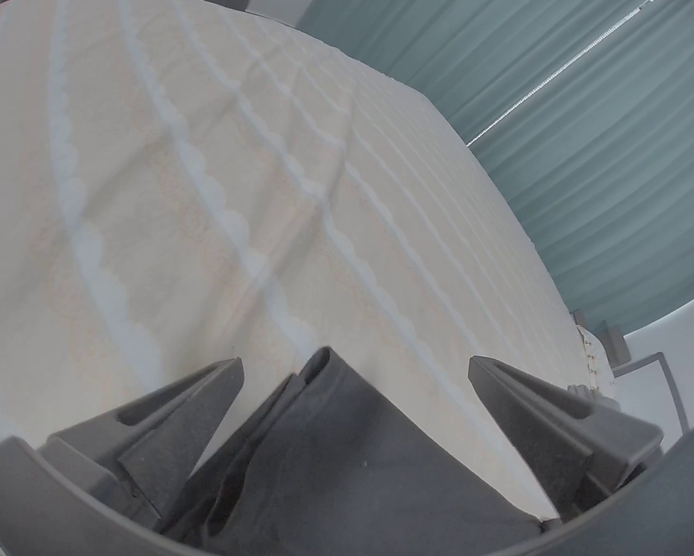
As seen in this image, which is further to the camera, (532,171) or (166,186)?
(532,171)

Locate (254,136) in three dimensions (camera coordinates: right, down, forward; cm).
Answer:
(-7.6, -11.3, 17.3)

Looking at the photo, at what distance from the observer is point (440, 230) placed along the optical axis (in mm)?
315

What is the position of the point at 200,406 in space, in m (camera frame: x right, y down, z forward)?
(-0.047, 0.043, 0.070)

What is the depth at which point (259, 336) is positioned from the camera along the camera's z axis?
126 mm

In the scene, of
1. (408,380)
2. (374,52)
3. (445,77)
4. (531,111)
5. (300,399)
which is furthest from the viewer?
(374,52)

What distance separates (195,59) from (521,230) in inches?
47.47

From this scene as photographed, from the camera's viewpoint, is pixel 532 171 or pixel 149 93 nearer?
pixel 149 93

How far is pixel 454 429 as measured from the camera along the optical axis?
0.186 m

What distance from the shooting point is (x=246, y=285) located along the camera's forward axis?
0.426 feet

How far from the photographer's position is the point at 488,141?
44.23 inches

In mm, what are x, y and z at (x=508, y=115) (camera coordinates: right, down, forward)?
(873, -848, 987)

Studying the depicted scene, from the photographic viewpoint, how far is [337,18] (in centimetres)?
116.0

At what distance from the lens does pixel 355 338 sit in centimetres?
16.3

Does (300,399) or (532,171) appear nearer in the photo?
(300,399)

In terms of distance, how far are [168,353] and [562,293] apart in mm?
1870

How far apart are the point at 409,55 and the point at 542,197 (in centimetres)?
115.3

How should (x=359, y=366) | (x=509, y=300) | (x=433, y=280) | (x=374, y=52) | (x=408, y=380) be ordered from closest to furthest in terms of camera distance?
(x=359, y=366)
(x=408, y=380)
(x=433, y=280)
(x=509, y=300)
(x=374, y=52)

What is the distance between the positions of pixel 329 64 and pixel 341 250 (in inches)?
16.34

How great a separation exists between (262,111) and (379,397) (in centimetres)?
24.9

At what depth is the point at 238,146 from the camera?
158 mm

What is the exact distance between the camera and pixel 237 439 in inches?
3.89

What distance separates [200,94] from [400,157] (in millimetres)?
279
